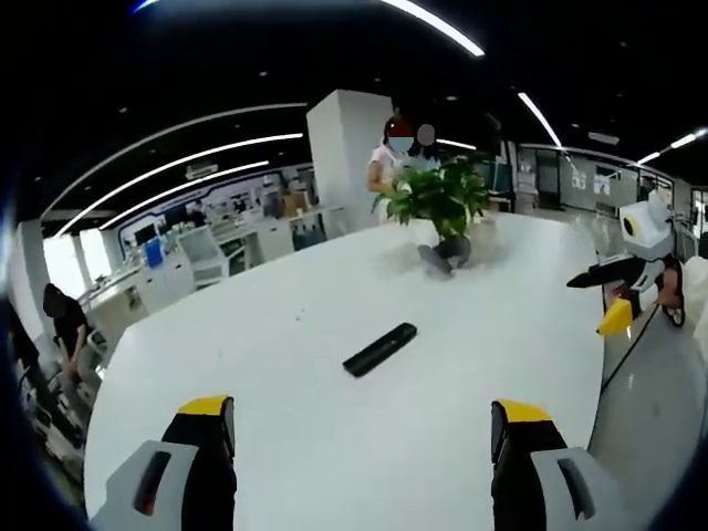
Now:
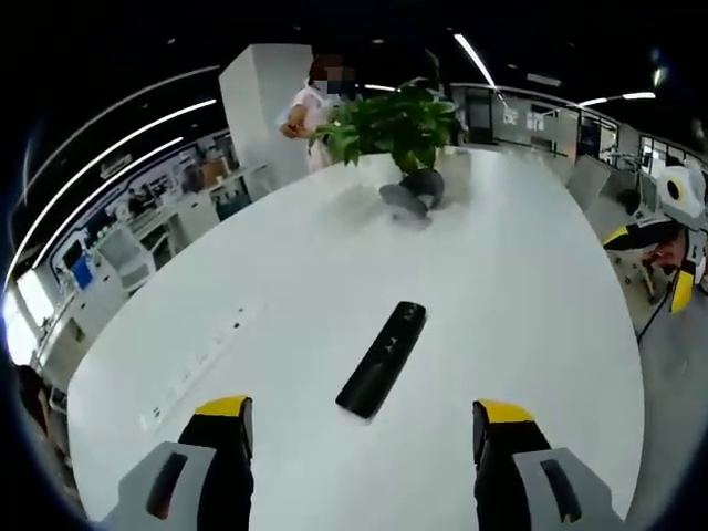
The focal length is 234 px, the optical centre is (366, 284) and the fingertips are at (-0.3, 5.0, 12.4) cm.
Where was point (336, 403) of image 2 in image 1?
[343, 365]
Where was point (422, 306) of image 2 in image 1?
[416, 328]
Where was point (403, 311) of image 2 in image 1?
[404, 328]
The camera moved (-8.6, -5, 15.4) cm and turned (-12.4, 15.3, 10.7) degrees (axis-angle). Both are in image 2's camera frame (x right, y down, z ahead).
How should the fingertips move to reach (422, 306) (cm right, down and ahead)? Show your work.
Same point in image 1: (416, 328)
Lens distortion: small
With the camera's turn undone = (416, 328) rotated by (12.4, -15.3, -10.7) degrees = (355, 273)
Disparity in x = 355 - 422 = -67 px
Pixels from centre = 355 - 366 = -11 px
Depth = (focal length * move right - pixels from centre * move ahead) / disparity = (234 * (-8.6) - (-11) * 15.4) / (-67) = (-2012.4 - (-169.4)) / (-67) = -1843 / (-67) = 27.5 cm
Right of the camera ~ 6.7 cm
Down from the camera ~ 2.7 cm
From the fingertips = (right, down, depth) - fingertips = (6.7, 2.7, 27.5) - (-0.3, 5.0, 12.4) = (7.0, -2.3, 15.1) cm
Is that point where the fingertips would close? no
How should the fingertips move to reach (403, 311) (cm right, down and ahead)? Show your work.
Same point in image 1: (404, 328)
Lens distortion: small
With the camera's turn undone = (404, 328) rotated by (12.4, -15.3, -10.7) degrees = (344, 275)
Disparity in x = 344 - 403 = -59 px
Pixels from centre = 344 - 366 = -22 px
Depth = (focal length * move right - pixels from centre * move ahead) / disparity = (234 * (-8.6) - (-22) * 15.4) / (-59) = (-2012.4 - (-338.8)) / (-59) = -1673.6 / (-59) = 28.4 cm
Right of the camera = (x - centre x) * depth / focal length = (403 - 366) * 28.4 / 234 = 4.5 cm
Down from the camera = (y - centre y) * depth / focal length = (311 - 284) * 28.4 / 234 = 3.3 cm
From the fingertips = (right, down, depth) - fingertips = (4.5, 3.3, 28.4) - (-0.3, 5.0, 12.4) = (4.8, -1.7, 16.0) cm
Is that point where the fingertips would close? no
